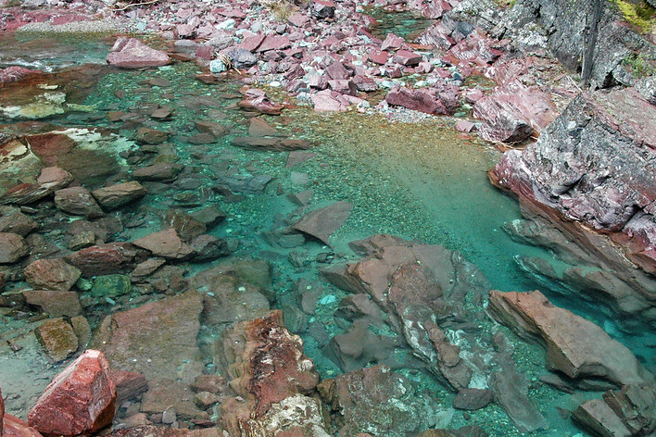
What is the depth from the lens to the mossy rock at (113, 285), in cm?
434.4
